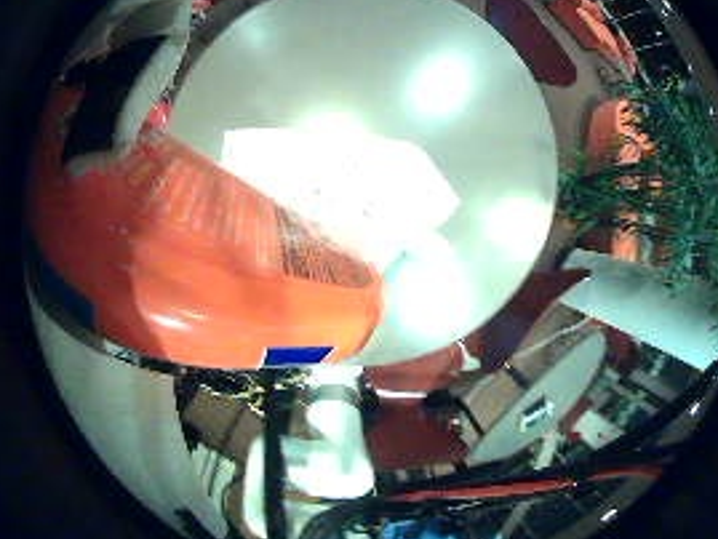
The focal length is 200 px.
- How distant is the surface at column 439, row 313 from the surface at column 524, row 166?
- Estimated: 38.7 centimetres.
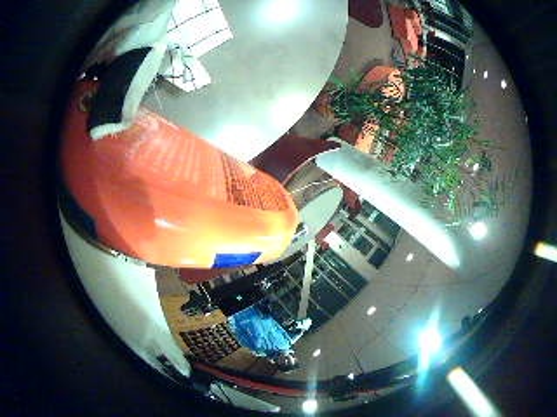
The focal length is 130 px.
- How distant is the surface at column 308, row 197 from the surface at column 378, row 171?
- Estimated: 104.7 centimetres.
